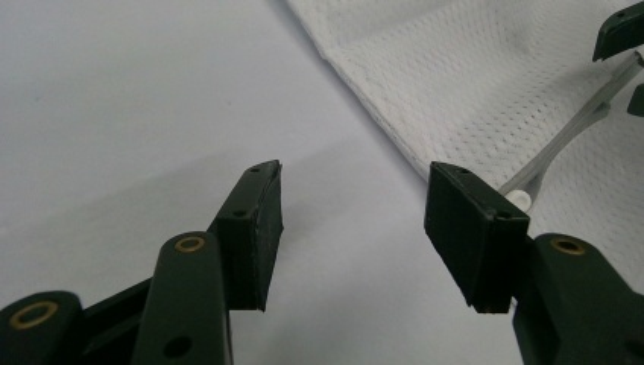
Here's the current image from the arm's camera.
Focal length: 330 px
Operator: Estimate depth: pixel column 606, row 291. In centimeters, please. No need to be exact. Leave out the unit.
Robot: 6
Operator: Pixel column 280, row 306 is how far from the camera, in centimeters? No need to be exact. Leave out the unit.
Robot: 12
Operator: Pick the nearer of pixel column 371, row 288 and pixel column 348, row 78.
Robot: pixel column 371, row 288
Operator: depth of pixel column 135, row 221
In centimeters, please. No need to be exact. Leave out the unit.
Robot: 12
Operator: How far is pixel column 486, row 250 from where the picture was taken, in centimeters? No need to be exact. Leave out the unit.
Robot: 7
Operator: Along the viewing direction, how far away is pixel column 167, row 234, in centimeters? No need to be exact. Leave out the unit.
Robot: 12
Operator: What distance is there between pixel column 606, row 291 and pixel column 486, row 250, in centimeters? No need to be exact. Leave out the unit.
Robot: 2
